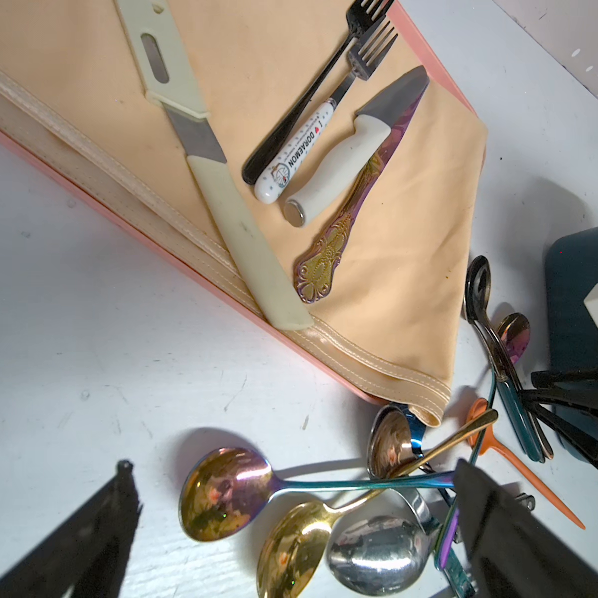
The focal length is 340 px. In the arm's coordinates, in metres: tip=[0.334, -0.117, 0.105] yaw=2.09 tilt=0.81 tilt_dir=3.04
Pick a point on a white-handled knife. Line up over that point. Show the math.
White-handled knife: at (154, 38)
Going straight down, the gripper lands at: (203, 423)
Gap right in the image ≈ -0.037 m
Gap up in the image ≈ 0.183 m
Image right, in the arm's axes = (cos(yaw), sin(yaw)) = (cos(2.09), sin(2.09)) = (-0.496, 0.868)
Image up, in the arm's axes = (-sin(yaw), cos(yaw)) = (-0.868, -0.496)
Move = gap right · image right + gap up · image up = -0.037 · (-0.496, 0.868) + 0.183 · (-0.868, -0.496) = (-0.140, -0.123) m
New position = tip + move = (0.334, -0.117) + (-0.140, -0.123) = (0.194, -0.240) m
Distance to move = √((-0.140)² + (-0.123)²) = 0.186 m
Already lined up (within 0.02 m)? 0.186 ≥ 0.02, so no
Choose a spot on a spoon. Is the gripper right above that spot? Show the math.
Spoon: at (294, 549)
Going straight down, the gripper lands at: (203, 423)
Gap right in the image ≈ 0.045 m
Gap up in the image ≈ -0.060 m
Image right, in the arm's axes = (cos(yaw), sin(yaw)) = (cos(2.09), sin(2.09)) = (-0.496, 0.868)
Image up, in the arm's axes = (-sin(yaw), cos(yaw)) = (-0.868, -0.496)
Move = gap right · image right + gap up · image up = 0.045 · (-0.496, 0.868) + (-0.060) · (-0.868, -0.496) = (0.030, 0.069) m
New position = tip + move = (0.334, -0.117) + (0.030, 0.069) = (0.364, -0.048) m
Distance to move = √(0.030² + 0.069²) = 0.075 m
Lined up (within 0.02 m)? 0.075 ≥ 0.02, so no
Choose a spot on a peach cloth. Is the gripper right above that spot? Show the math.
Peach cloth: at (48, 51)
Going straight down, the gripper lands at: (203, 423)
Gap right in the image ≈ -0.080 m
Gap up in the image ≈ 0.160 m
Image right, in the arm's axes = (cos(yaw), sin(yaw)) = (cos(2.09), sin(2.09)) = (-0.496, 0.868)
Image up, in the arm's axes = (-sin(yaw), cos(yaw)) = (-0.868, -0.496)
Move = gap right · image right + gap up · image up = -0.080 · (-0.496, 0.868) + 0.160 · (-0.868, -0.496) = (-0.099, -0.149) m
New position = tip + move = (0.334, -0.117) + (-0.099, -0.149) = (0.235, -0.266) m
Distance to move = √((-0.099)² + (-0.149)²) = 0.179 m
Lined up (within 0.02 m)? 0.179 ≥ 0.02, so no
